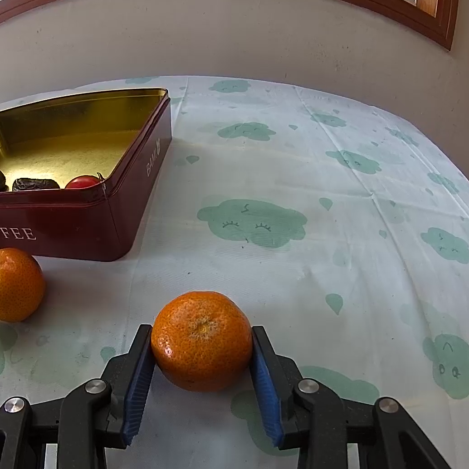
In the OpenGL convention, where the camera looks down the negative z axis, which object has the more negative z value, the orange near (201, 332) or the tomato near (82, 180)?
the tomato

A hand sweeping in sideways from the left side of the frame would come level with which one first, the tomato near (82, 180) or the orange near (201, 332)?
the tomato

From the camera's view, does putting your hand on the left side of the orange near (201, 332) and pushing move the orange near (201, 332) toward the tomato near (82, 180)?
no

